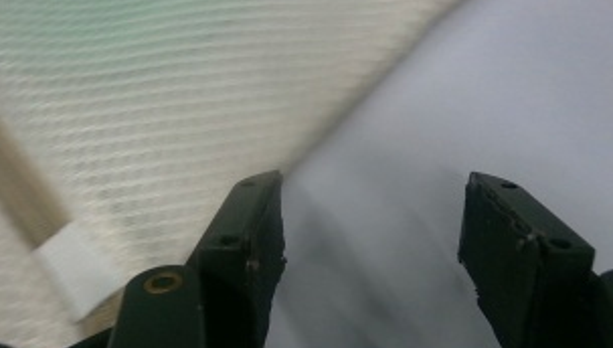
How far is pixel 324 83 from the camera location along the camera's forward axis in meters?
0.136

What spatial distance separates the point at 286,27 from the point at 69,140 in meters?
0.074

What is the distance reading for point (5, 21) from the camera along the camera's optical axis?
0.151 meters

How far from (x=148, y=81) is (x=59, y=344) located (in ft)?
0.254

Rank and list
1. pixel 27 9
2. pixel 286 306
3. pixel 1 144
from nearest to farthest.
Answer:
pixel 286 306
pixel 1 144
pixel 27 9

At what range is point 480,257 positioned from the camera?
0.285 ft

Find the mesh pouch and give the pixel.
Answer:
(106, 77)

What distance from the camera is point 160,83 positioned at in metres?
0.139

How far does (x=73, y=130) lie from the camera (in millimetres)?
133

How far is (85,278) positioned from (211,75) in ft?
0.223

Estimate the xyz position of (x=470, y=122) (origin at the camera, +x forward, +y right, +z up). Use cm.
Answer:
(13.3, 5.0, 1.6)

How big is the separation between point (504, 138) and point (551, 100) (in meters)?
0.022

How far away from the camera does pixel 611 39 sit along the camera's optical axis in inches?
5.72

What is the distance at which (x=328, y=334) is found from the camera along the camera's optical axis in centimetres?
10.8

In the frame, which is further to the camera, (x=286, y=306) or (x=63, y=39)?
(x=63, y=39)

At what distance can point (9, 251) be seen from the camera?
0.392 feet

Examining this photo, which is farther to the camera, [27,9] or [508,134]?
[27,9]

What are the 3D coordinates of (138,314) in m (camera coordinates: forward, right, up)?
(0.062, -0.023, -0.020)
